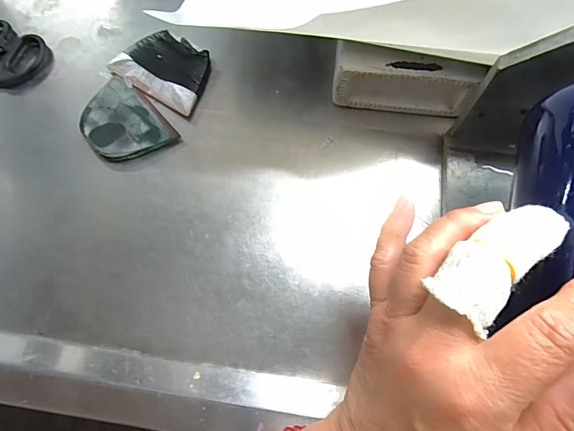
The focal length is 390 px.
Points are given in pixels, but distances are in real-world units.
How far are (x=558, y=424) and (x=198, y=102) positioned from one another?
307 millimetres

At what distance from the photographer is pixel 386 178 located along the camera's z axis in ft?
1.006

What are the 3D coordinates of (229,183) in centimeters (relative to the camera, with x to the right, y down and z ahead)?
(-4.6, -2.5, 31.0)

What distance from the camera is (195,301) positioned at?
0.286m

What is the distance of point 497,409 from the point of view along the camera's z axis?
0.460 feet

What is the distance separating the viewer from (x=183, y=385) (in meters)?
0.263

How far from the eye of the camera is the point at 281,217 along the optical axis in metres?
0.300

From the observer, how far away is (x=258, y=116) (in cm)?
32.8

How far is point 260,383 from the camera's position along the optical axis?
265 mm

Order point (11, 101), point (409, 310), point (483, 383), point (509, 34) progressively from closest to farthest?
point (483, 383) < point (409, 310) < point (509, 34) < point (11, 101)

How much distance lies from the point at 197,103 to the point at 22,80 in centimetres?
16.2

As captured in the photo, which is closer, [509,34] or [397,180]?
[509,34]

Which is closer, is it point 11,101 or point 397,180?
point 397,180

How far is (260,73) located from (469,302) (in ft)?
0.862

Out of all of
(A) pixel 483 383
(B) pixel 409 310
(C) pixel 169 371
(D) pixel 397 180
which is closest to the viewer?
(A) pixel 483 383

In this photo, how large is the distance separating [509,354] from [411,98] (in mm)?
222

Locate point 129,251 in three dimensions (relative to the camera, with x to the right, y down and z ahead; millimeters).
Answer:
(-120, 28, 298)

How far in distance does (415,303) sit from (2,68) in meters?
0.395

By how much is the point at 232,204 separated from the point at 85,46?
0.687ft

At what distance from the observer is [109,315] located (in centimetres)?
28.5

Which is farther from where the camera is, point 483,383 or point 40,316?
point 40,316

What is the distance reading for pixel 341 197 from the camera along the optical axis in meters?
0.305

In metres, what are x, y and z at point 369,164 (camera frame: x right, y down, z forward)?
(0.066, -0.040, 0.312)
